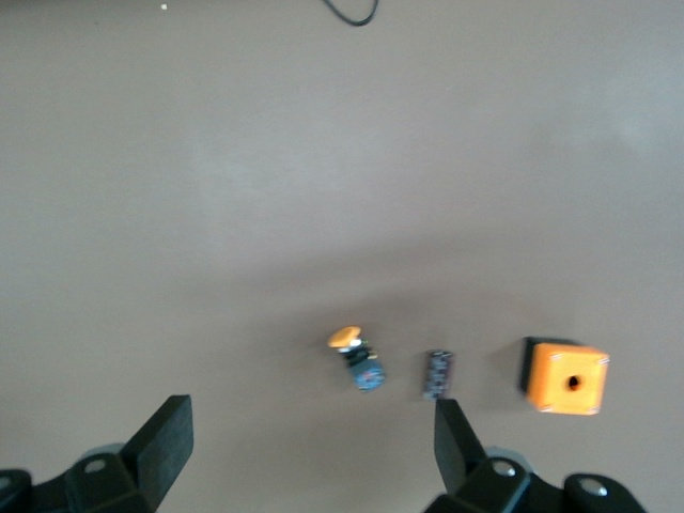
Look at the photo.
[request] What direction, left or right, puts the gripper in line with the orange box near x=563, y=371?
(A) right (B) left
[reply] (A) right
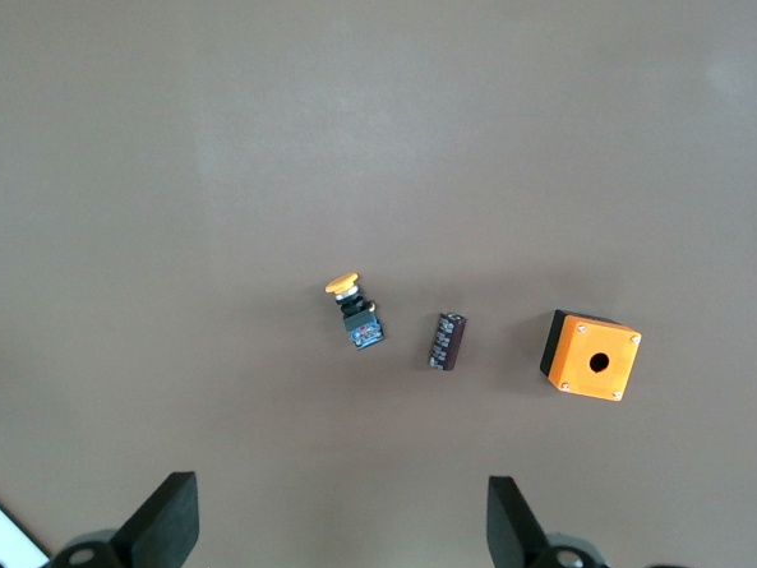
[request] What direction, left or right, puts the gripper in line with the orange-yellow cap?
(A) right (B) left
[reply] (B) left
